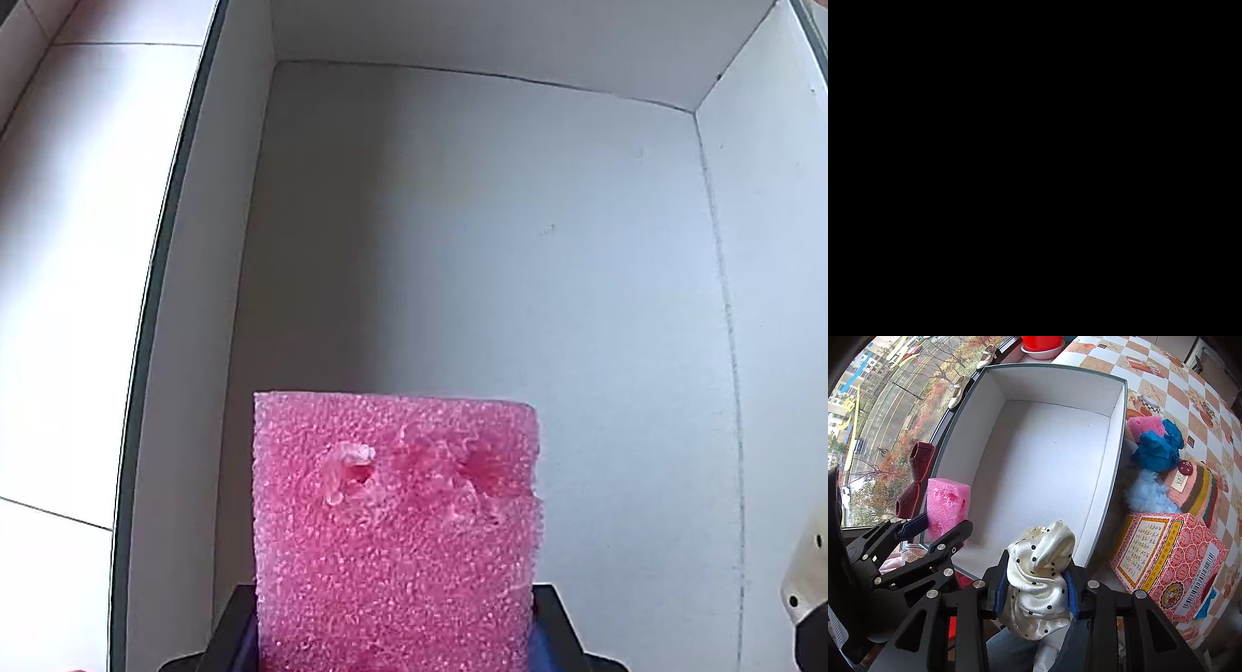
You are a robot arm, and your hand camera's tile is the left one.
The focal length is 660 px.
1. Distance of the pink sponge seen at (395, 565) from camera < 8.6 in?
Yes
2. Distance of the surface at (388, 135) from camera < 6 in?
No
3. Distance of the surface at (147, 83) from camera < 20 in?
No
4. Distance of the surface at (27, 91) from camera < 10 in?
No
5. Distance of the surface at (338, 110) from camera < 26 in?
Yes
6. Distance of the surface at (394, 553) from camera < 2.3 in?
No
